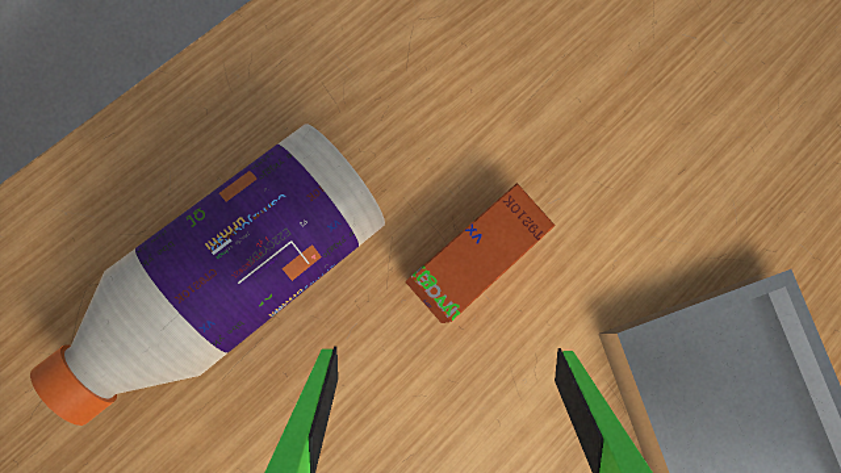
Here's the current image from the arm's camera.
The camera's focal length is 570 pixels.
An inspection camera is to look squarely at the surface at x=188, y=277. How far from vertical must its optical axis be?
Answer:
around 1°
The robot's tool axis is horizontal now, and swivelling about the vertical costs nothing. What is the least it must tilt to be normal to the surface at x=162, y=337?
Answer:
around 66°
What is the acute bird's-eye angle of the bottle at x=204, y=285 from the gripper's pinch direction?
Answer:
around 41°
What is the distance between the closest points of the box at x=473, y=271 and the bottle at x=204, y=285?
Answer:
around 2.5 cm
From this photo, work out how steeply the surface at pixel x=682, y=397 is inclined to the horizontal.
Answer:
around 0°
